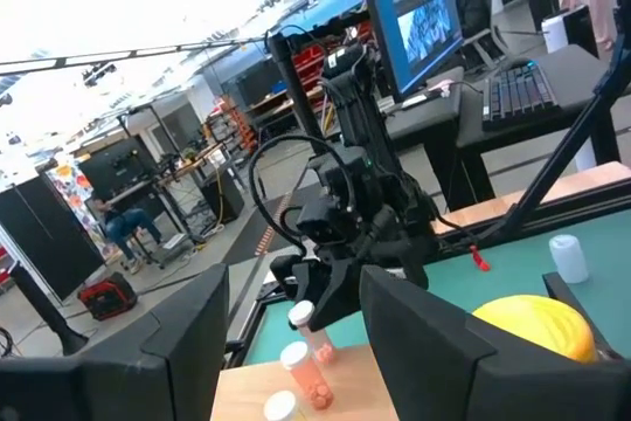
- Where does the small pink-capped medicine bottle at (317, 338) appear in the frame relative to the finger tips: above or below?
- Below.
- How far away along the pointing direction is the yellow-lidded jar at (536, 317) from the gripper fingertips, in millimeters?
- Approximately 43 mm.
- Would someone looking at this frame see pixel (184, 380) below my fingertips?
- Yes.
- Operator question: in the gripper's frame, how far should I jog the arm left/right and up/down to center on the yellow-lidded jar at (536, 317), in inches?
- Right by 4.3 in / down by 1.7 in.
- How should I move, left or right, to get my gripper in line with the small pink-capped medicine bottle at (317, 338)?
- Right.
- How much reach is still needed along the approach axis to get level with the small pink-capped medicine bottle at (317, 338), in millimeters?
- Approximately 221 mm.
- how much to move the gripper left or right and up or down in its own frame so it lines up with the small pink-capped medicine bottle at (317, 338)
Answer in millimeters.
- Right by 45 mm / down by 194 mm.
